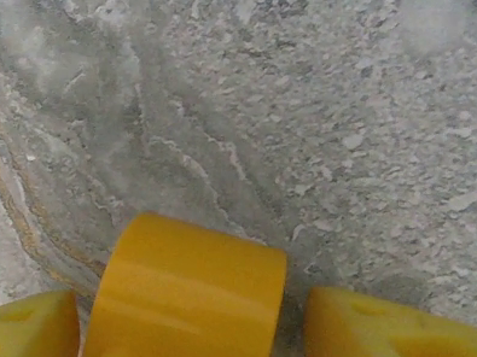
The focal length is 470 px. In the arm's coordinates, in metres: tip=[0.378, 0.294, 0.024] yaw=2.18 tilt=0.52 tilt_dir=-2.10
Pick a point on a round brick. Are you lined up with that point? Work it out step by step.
Round brick: pixel (187, 284)
Going straight down, the gripper lands at: (194, 311)
Gap right in the image ≈ 0.002 m
Gap up in the image ≈ 0.010 m
Image right, in the arm's axes = (cos(yaw), sin(yaw)) = (cos(2.18), sin(2.18)) = (-0.572, 0.820)
Image up, in the arm's axes = (-sin(yaw), cos(yaw)) = (-0.820, -0.572)
Move = gap right × image right + gap up × image up = 0.002 × (-0.572, 0.820) + 0.010 × (-0.820, -0.572) = (-0.009, -0.004) m
New position = tip + move = (0.378, 0.294) + (-0.009, -0.004) = (0.369, 0.290) m
Length of the move = √((-0.009)² + (-0.004)²) = 0.010 m
Lined up (within 0.02 m)? 0.010 < 0.02, so yes
